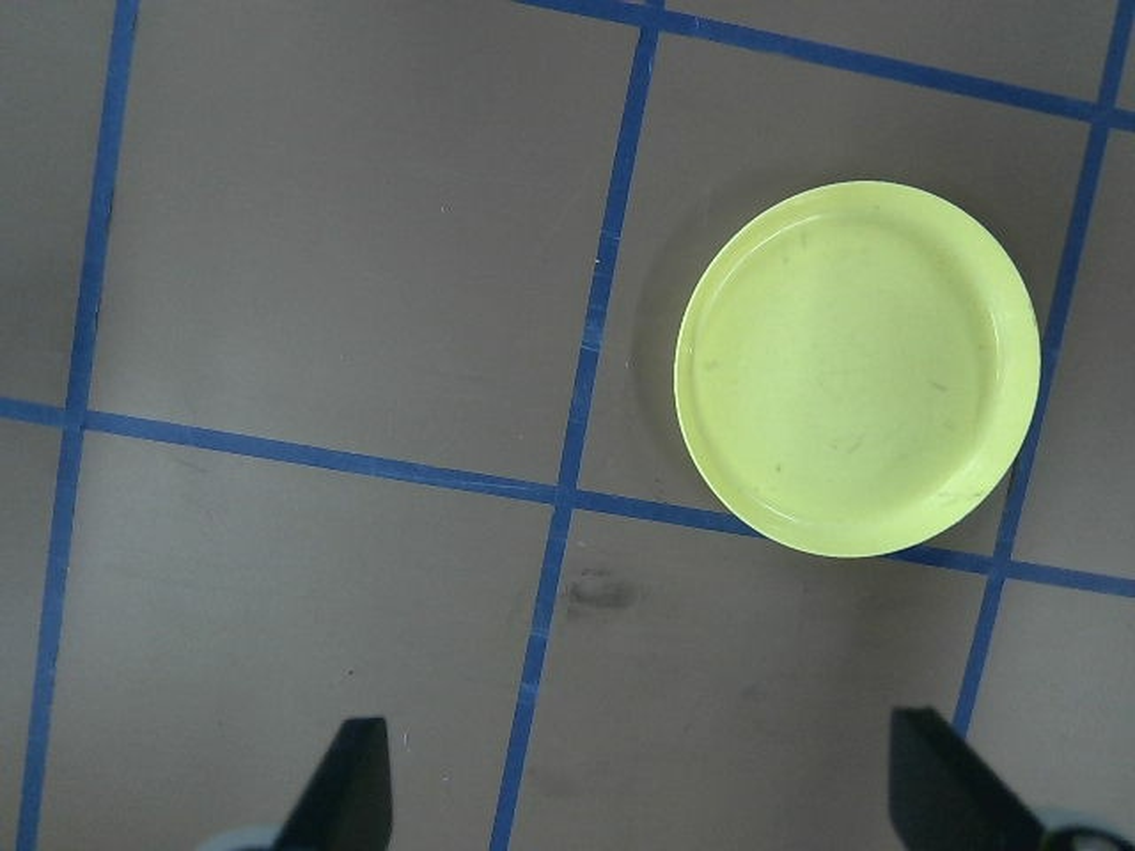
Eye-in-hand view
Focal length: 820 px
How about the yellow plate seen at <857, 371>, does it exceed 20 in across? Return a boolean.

false

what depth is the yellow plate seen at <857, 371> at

It's about 41.9 cm away.

